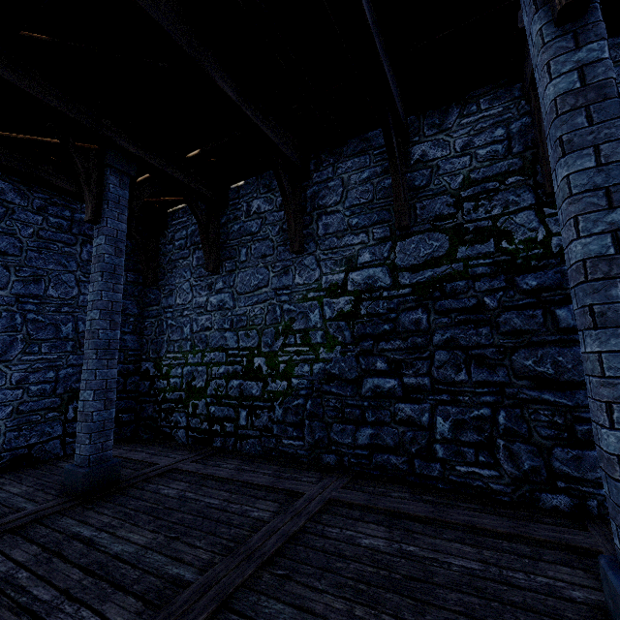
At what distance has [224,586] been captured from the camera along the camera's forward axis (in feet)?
8.11

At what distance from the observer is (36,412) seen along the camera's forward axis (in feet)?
20.3

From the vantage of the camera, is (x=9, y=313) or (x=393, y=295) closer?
(x=393, y=295)

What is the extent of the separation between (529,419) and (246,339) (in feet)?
16.3

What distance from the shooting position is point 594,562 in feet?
8.67

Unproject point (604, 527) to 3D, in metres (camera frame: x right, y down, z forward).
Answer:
(2.95, 2.17, 3.10)

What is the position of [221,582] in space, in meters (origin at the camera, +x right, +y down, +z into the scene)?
(-0.72, 2.21, 2.52)

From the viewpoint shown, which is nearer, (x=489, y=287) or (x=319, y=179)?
(x=489, y=287)

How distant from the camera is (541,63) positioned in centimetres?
238

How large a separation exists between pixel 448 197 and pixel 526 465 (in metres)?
3.89

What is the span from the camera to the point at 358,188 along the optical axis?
19.0ft

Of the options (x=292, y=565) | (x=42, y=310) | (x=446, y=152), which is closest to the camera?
(x=292, y=565)

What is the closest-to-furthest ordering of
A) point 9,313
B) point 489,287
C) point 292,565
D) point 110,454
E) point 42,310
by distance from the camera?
point 292,565 < point 489,287 < point 110,454 < point 9,313 < point 42,310

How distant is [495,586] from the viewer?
2408 mm

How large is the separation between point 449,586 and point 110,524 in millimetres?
3592

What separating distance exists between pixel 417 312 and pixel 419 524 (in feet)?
9.24

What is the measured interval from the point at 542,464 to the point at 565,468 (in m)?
0.20

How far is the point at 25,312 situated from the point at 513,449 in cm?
868

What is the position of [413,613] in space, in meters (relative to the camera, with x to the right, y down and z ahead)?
(0.73, 2.14, 2.18)

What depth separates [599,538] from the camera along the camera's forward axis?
9.59 ft

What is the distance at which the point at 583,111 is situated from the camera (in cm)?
215

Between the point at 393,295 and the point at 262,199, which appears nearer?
the point at 393,295

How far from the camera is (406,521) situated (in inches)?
134
